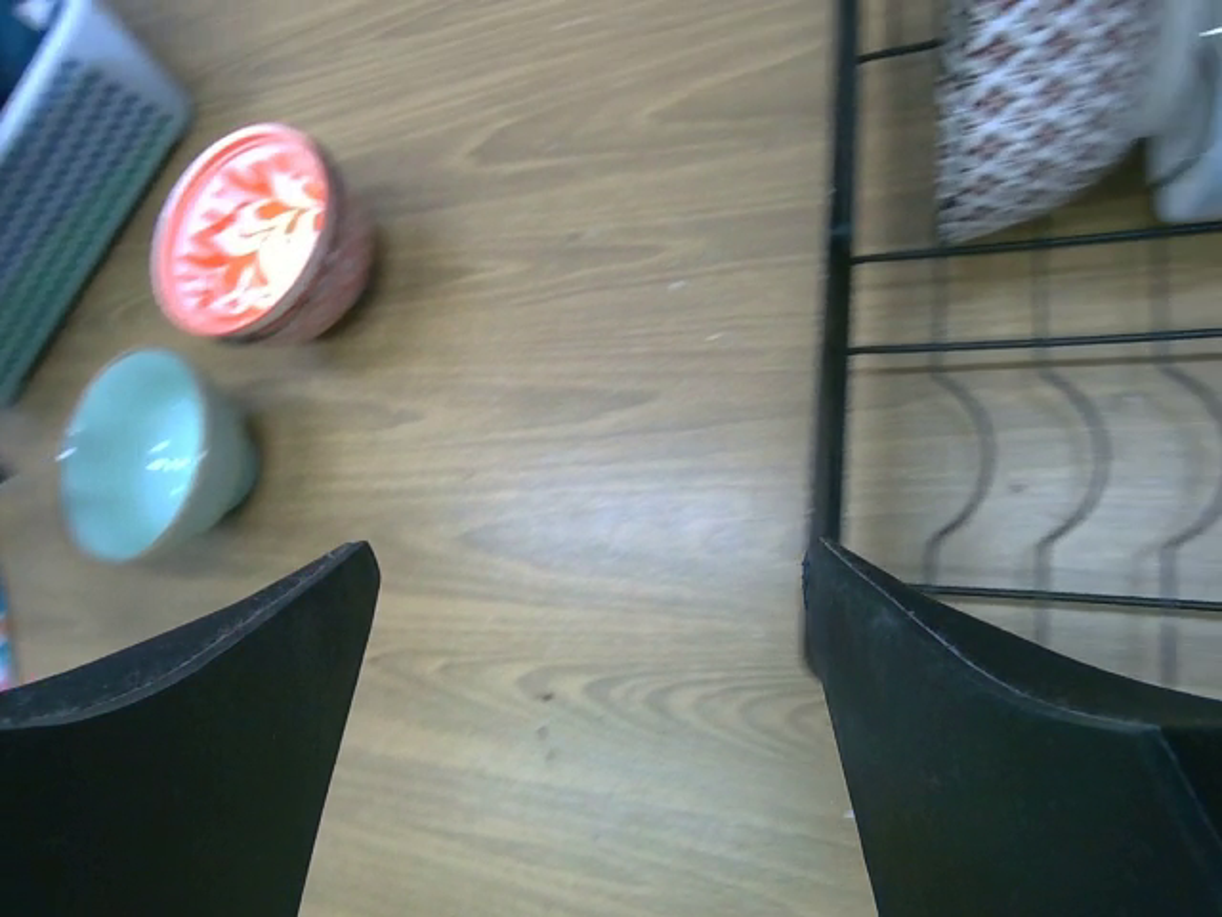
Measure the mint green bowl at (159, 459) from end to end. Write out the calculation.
Actual span ≈ 11.3 cm
Edges: (60, 487), (238, 412)
Span in the image = sqrt((238 - 60)^2 + (487 - 412)^2) = 193 px
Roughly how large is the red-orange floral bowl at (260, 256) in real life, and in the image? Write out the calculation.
Actual span ≈ 11.9 cm
Edges: (155, 233), (371, 233)
Span in the image = 371 - 155 = 216 px
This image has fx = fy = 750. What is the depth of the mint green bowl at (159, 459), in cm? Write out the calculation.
Depth = focal length * actual span / span in the image = 750 * 11.3 / 193 = 43.9 cm
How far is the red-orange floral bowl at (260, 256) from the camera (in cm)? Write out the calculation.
Depth = focal length * actual span / span in the image = 750 * 11.9 / 216 = 41.3 cm
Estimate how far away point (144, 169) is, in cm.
51.9
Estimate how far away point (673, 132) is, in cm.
36.8
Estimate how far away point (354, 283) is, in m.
0.400
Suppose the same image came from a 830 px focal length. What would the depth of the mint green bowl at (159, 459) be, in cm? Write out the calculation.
Depth = focal length * actual span / span in the image = 830 * 11.3 / 193 = 48.6 cm
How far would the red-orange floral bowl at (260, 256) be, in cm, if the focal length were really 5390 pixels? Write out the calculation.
Depth = focal length * actual span / span in the image = 5390 * 11.9 / 216 = 296.9 cm
